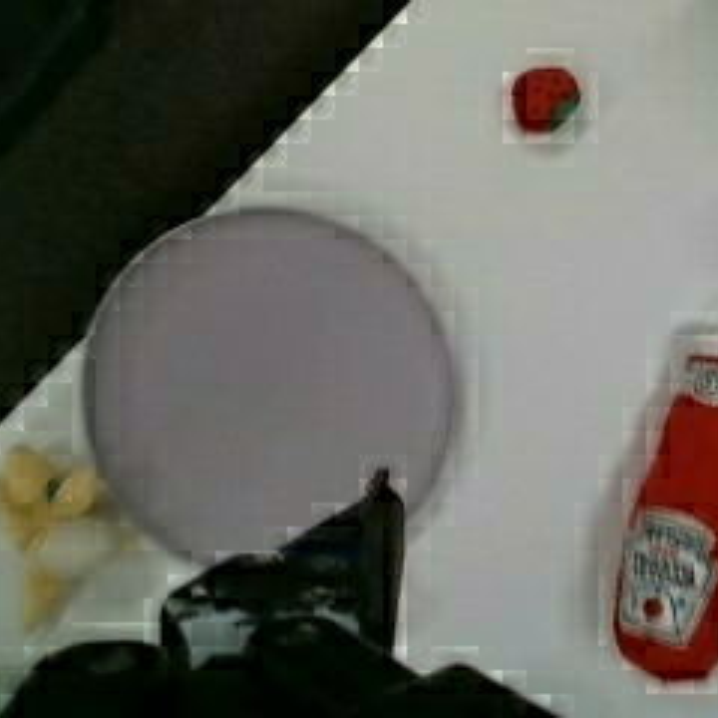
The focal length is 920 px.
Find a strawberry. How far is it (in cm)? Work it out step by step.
Location: (542, 91)
Edge pixels: (513, 98), (578, 98)
Size in pixels = 578 - 513 = 65 px
True size ≈ 3.8 cm
Depth = focal length * true size / size in pixels = 920 * 3.8 / 65 = 53.8 cm
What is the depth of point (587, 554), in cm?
55.2
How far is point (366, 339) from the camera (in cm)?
53.5
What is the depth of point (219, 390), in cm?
53.5
